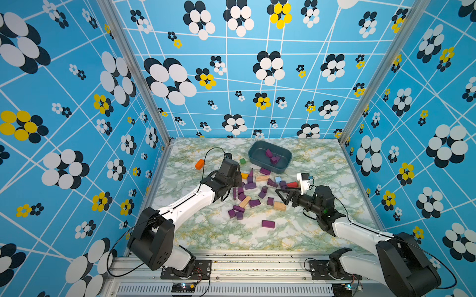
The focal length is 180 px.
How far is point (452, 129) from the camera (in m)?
0.605
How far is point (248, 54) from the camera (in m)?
0.859
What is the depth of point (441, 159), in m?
0.643
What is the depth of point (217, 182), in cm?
63.4
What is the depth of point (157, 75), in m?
0.928
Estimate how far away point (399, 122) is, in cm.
81.5
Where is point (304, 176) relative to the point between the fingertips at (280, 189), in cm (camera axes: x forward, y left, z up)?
-8.0, -8.2, 7.1
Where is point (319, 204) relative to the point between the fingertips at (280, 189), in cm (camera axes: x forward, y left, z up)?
-15.4, -11.4, -2.6
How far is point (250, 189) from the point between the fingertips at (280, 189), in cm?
21.1
